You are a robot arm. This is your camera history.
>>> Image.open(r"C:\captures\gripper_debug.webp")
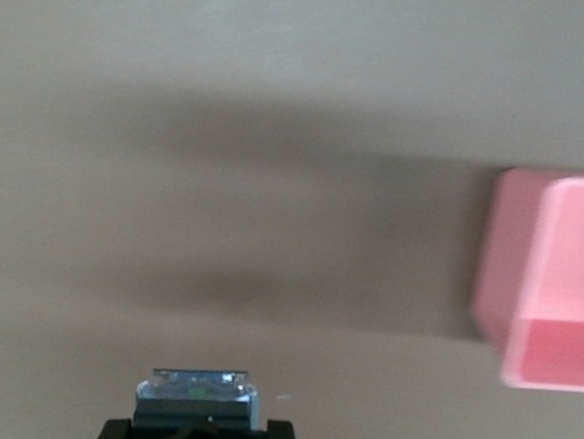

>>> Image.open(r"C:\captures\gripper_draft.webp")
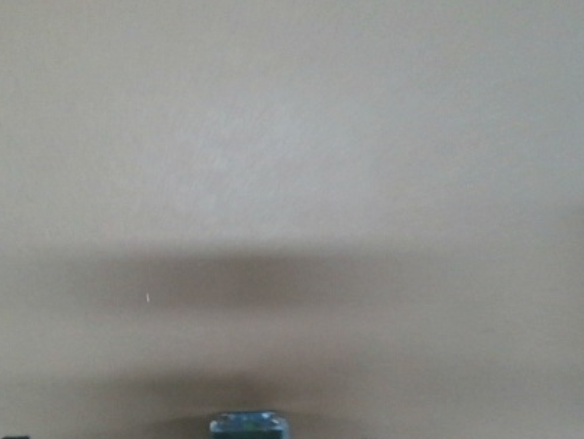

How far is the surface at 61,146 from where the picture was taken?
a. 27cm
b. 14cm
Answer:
a.
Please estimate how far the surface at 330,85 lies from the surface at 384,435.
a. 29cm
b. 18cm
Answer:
b.
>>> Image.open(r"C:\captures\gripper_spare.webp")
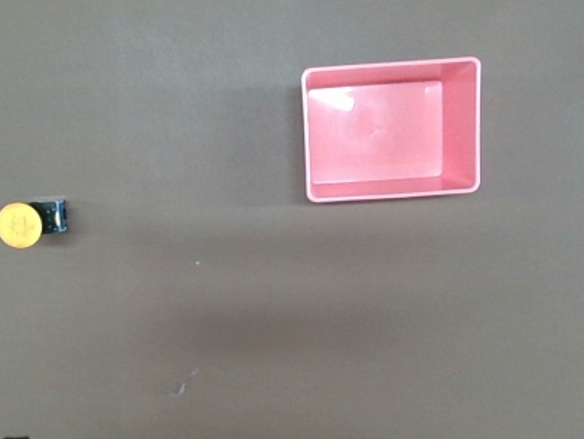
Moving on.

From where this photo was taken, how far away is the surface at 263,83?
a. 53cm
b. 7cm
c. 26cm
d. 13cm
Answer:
a.
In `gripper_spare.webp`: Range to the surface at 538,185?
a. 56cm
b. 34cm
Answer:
a.
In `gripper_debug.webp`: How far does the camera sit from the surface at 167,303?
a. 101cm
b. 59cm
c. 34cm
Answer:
c.
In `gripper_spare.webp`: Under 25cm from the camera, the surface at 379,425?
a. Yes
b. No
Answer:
b.
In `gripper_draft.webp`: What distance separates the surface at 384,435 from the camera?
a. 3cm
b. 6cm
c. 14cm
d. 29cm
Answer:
d.
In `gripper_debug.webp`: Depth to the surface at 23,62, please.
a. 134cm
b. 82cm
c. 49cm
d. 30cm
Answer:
d.
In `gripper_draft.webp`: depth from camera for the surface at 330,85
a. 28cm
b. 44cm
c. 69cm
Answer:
a.
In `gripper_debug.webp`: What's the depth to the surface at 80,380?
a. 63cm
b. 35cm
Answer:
b.
